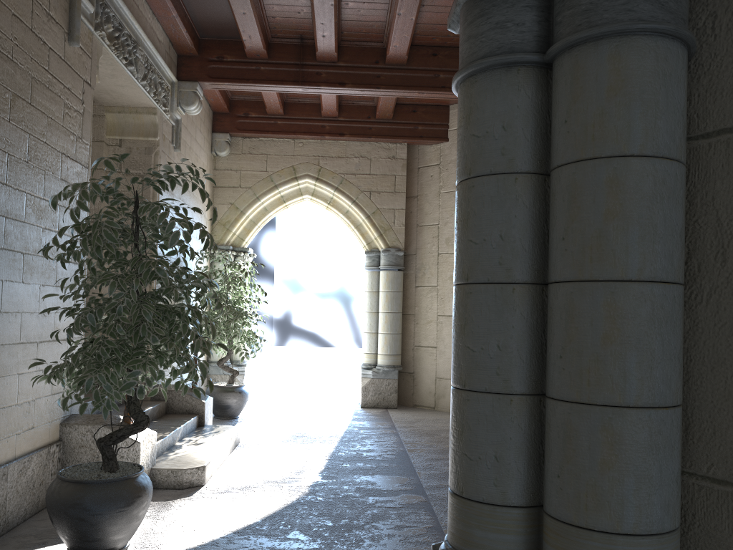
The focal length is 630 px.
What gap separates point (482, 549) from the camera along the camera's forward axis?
1333 millimetres

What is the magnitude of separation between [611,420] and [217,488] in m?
2.83

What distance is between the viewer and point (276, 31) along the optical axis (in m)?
5.24

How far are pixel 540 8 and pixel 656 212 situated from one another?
509 millimetres

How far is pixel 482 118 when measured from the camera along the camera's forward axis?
1368mm

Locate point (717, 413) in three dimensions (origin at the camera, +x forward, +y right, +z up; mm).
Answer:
(1235, 684, -212)

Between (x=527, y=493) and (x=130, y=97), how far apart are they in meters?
4.32

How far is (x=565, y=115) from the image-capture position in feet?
4.11

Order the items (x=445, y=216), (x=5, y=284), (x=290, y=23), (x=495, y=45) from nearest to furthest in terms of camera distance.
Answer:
(x=495, y=45), (x=5, y=284), (x=290, y=23), (x=445, y=216)

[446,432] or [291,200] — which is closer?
[446,432]

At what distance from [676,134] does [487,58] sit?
0.41 m

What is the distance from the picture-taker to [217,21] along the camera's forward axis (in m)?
5.06

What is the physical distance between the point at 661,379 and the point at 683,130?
478mm

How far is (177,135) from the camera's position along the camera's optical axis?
5.33m

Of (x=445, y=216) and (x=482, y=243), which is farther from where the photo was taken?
(x=445, y=216)

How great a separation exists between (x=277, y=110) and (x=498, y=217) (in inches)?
229

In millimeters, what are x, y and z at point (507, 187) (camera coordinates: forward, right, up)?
(1336, 296, 245)

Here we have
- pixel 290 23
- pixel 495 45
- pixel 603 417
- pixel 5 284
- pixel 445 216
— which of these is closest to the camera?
pixel 603 417

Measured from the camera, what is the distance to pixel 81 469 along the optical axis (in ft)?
8.57

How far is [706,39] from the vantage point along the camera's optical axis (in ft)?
4.21

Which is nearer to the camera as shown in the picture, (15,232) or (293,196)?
(15,232)

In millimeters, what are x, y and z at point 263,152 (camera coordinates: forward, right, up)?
(6985, -1131, 1670)

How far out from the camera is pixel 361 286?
8.86 metres
